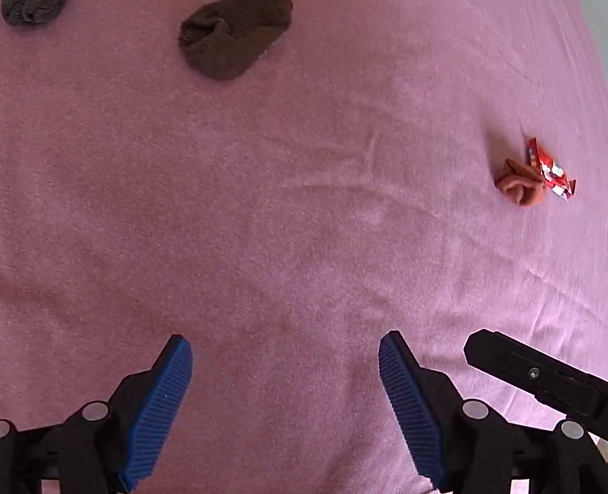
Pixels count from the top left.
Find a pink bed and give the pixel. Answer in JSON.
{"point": [225, 222]}
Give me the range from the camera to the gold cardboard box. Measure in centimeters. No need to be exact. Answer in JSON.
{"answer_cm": null}
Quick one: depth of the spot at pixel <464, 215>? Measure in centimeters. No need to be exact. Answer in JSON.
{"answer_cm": 31}
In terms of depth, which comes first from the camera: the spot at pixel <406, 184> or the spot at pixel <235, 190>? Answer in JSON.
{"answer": "spot at pixel <235, 190>"}
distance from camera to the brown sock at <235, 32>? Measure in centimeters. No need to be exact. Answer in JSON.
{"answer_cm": 22}
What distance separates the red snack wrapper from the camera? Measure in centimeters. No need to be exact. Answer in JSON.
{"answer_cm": 37}
